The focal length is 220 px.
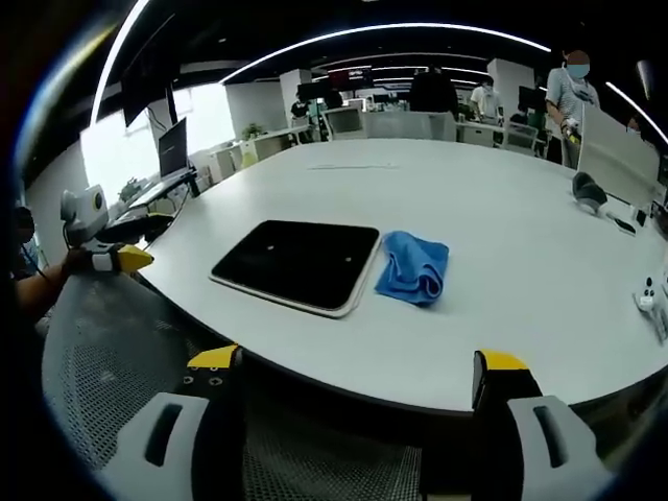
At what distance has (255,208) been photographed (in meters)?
0.486

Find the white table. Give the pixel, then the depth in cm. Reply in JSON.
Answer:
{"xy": [501, 261], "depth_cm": 24.2}

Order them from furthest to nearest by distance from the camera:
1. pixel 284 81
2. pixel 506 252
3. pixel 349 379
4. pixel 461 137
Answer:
pixel 284 81
pixel 461 137
pixel 506 252
pixel 349 379

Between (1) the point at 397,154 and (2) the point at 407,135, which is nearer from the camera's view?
(1) the point at 397,154

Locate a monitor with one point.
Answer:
(170, 146)

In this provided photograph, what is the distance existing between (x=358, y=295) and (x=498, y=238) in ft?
0.768

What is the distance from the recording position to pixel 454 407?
0.408ft

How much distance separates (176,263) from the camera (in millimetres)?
344

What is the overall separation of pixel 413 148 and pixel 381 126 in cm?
52.2

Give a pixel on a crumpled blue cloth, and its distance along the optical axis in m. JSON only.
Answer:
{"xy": [413, 267], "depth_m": 0.226}

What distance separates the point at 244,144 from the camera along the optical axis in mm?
3440

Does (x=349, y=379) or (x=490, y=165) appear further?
(x=490, y=165)

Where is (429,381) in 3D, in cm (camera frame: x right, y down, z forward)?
(6.7, 10.3, 14.8)

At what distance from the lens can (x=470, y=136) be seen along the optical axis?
216.5 cm

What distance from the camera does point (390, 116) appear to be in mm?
1209

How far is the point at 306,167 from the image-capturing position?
73.8 centimetres

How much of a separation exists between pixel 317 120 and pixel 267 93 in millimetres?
2974

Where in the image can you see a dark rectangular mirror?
[297, 262]

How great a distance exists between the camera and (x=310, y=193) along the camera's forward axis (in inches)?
19.82

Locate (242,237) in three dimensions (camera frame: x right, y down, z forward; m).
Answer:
(-0.195, -0.031, 0.379)

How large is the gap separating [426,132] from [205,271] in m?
1.445
